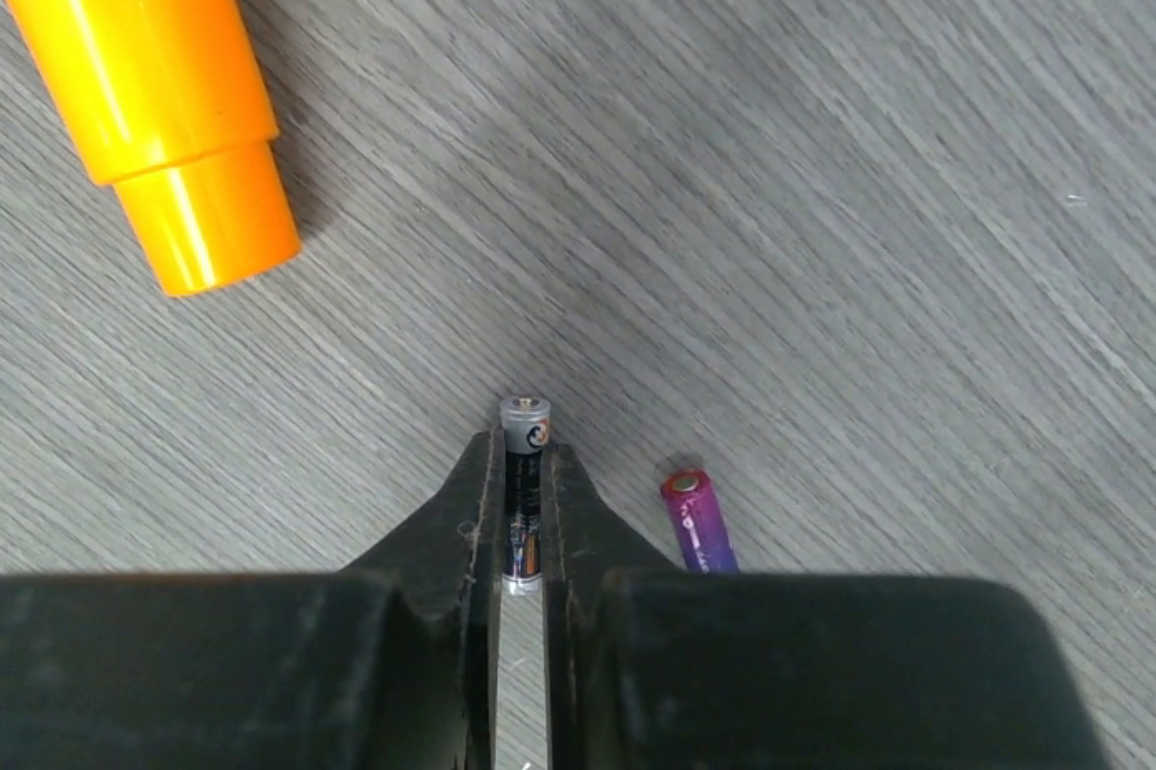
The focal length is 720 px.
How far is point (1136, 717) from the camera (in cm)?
16.4
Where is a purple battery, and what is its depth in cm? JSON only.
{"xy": [699, 524], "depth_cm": 14.5}
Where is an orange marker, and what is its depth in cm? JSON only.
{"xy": [170, 138], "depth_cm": 10.8}
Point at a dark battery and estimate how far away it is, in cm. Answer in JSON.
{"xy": [526, 421], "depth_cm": 14.2}
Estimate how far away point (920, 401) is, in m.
0.14
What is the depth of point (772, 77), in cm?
12.6
